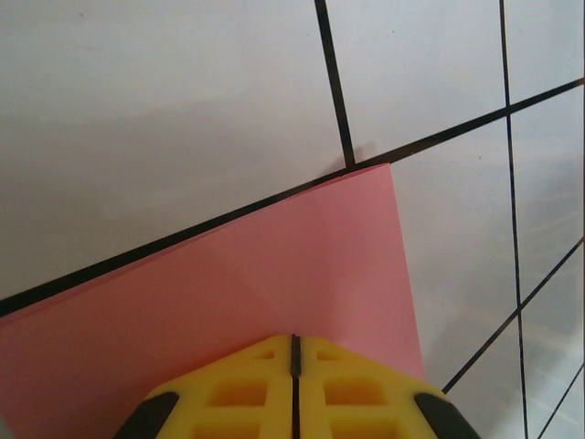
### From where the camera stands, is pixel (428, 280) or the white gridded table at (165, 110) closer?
white gridded table at (165, 110)

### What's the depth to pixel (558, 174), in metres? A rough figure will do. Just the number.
0.20

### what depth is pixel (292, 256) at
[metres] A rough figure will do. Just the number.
0.09

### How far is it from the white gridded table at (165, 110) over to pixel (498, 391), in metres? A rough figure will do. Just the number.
0.20

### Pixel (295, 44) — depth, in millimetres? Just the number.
88

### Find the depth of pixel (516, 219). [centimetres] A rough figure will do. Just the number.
17

